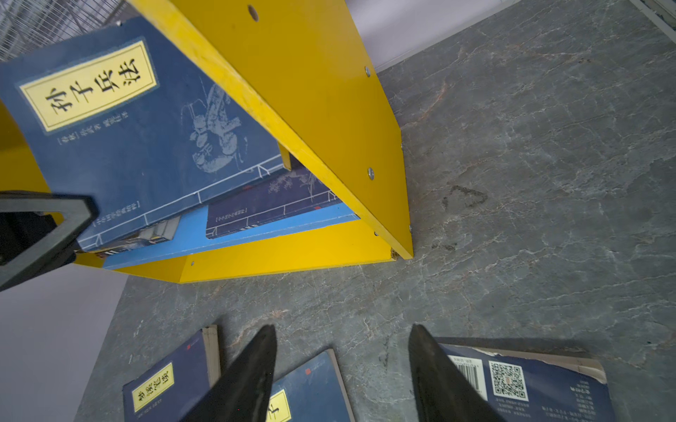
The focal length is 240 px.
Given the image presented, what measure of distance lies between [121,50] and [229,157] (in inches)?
4.32

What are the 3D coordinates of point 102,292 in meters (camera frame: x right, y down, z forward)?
(-0.663, 0.230, 0.656)

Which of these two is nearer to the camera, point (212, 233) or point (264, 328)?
point (264, 328)

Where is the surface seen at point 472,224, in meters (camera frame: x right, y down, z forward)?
(0.155, 0.023, 0.281)

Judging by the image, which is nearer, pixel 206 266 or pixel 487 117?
pixel 487 117

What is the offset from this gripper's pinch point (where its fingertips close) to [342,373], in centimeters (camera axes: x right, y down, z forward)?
(0.2, 14.3, 19.3)

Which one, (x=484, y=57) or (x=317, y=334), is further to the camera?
(x=484, y=57)

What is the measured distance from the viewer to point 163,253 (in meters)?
0.329

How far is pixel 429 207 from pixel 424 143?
9.9 centimetres

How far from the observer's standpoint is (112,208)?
17.9cm

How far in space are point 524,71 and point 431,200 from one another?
0.692ft

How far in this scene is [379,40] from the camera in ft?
1.516

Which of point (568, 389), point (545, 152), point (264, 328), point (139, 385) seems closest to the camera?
point (264, 328)

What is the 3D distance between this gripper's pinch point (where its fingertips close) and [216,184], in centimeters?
12.0

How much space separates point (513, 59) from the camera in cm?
33.9

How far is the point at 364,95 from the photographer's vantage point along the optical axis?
0.245 m

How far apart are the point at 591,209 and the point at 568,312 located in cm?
9.8

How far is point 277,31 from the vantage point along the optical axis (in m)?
0.121

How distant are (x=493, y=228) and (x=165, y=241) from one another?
1.394ft

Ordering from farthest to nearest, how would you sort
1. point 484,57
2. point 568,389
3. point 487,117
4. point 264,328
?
1. point 484,57
2. point 487,117
3. point 568,389
4. point 264,328

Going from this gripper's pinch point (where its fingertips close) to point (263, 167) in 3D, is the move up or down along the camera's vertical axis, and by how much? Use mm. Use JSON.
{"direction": "up", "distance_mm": 71}

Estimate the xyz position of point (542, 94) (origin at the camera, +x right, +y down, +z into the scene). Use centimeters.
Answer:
(25.4, -13.0, 30.0)

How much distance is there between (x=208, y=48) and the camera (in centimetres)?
8.4

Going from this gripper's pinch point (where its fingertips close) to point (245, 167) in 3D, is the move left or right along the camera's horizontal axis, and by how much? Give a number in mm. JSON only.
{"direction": "left", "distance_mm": 60}

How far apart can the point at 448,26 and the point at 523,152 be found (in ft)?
0.945

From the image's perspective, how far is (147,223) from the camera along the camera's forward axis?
17.3 cm

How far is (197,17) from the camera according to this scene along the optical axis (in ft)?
0.263
